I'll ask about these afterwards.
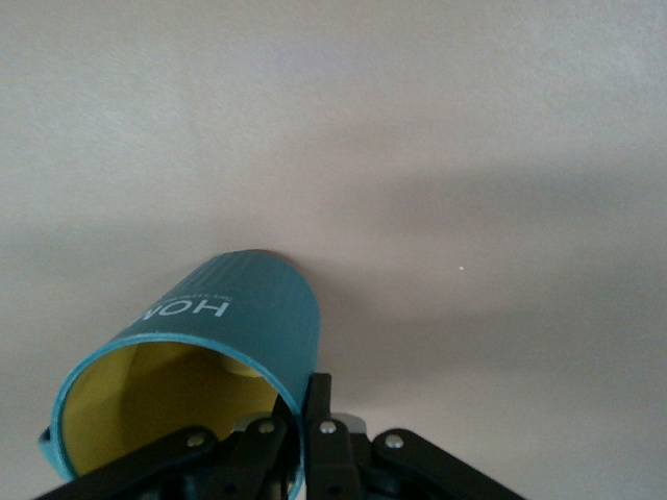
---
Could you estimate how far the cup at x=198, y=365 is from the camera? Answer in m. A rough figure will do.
0.20
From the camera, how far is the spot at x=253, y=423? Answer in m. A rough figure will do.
0.12
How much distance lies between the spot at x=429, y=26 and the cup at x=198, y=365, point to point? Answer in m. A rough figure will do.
0.19
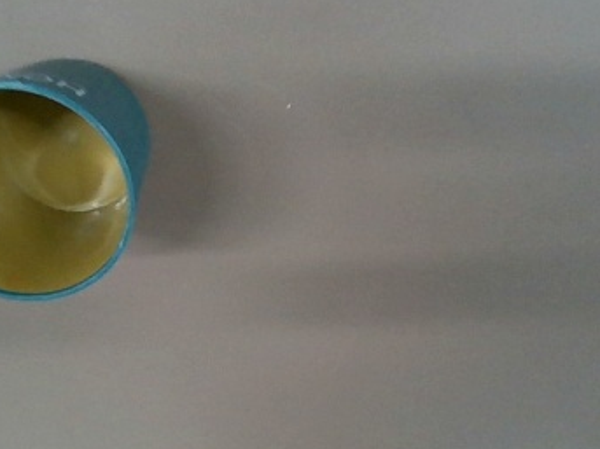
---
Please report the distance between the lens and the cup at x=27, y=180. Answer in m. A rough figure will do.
0.33
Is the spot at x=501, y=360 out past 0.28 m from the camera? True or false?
true
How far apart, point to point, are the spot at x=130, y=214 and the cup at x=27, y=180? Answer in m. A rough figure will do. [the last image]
0.11
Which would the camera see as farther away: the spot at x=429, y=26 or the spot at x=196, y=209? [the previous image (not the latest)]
spot at x=196, y=209
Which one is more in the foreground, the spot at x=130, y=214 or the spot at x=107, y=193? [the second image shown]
spot at x=130, y=214
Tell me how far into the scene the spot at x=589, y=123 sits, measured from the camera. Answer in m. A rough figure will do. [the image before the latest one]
0.19
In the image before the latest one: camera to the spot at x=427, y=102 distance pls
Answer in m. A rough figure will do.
0.19
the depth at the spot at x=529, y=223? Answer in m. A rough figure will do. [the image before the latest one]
0.20
